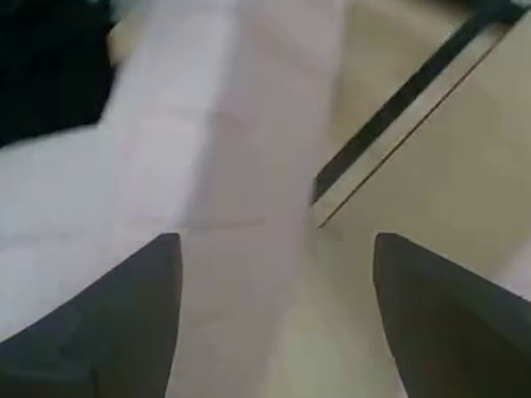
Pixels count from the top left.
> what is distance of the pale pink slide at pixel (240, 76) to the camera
approx. 11.9 centimeters
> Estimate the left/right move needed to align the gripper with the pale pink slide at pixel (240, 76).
left: 1.0 centimeters
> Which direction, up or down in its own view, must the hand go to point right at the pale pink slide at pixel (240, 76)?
up
